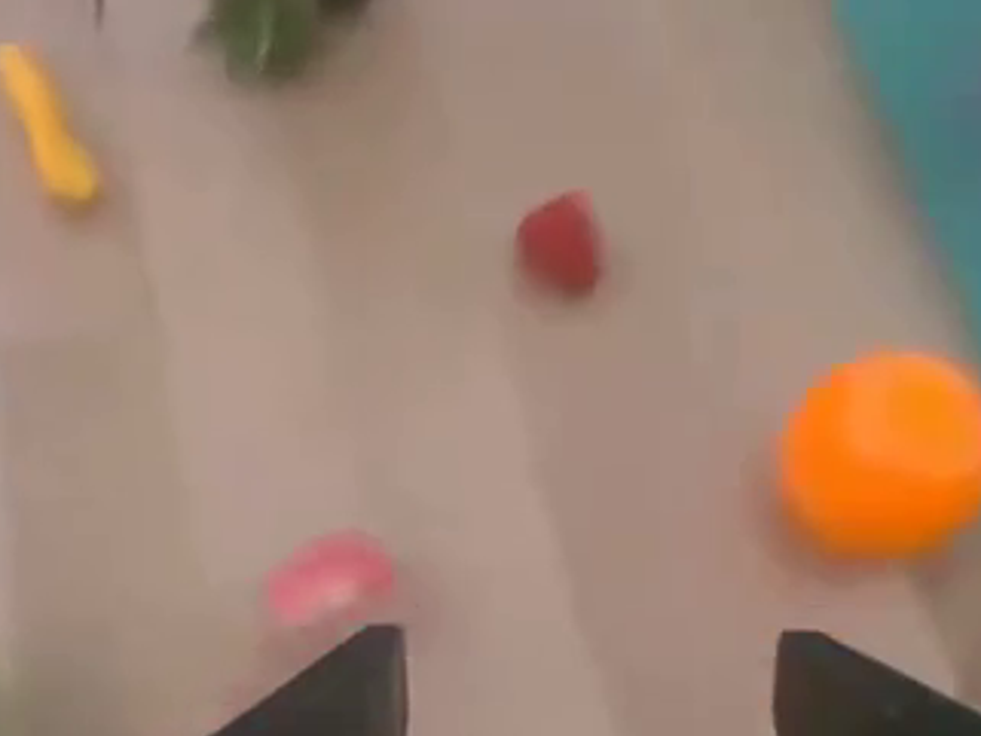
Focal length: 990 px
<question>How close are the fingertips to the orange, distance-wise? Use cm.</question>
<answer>roughly 15.7 cm</answer>
